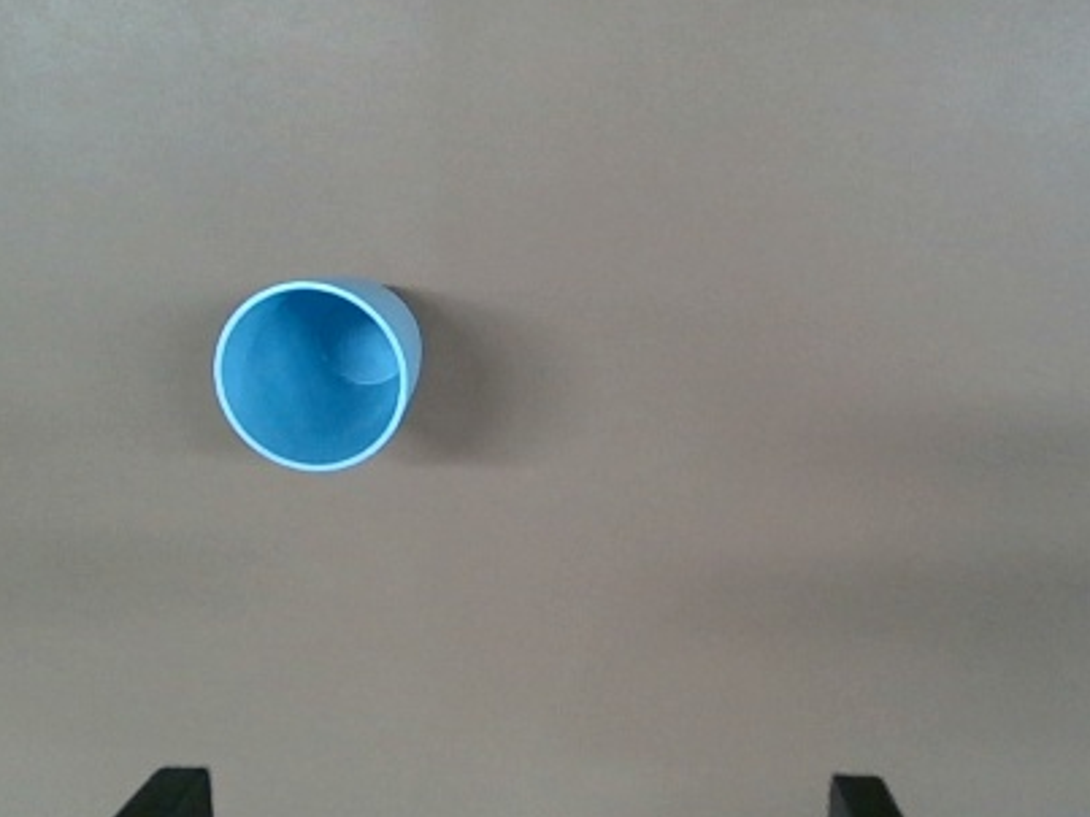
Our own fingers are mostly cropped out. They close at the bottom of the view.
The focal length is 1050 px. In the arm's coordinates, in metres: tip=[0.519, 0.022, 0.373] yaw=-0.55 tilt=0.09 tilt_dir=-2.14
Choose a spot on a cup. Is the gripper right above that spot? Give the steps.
Cup: at (315, 380)
Spot straight below the gripper: (571, 379)
Error right in the image ≈ -0.126 m
Error up in the image ≈ 0.004 m
Image right, in the arm's axes = (cos(yaw), sin(yaw)) = (cos(-0.55), sin(-0.55)) = (0.853, -0.523)
Image up, in the arm's axes = (-sin(yaw), cos(yaw)) = (0.523, 0.853)
Move = error right * image right + error up * image up = -0.126 * (0.853, -0.523) + 0.004 * (0.523, 0.853) = (-0.105, 0.069) m
Target = tip + move = (0.519, 0.022) + (-0.105, 0.069) = (0.414, 0.091) m
Length of the move = sqrt((-0.105)^2 + 0.069^2) = 0.126 m
Lined up (within 0.02 m)? 0.126 >= 0.02, so no
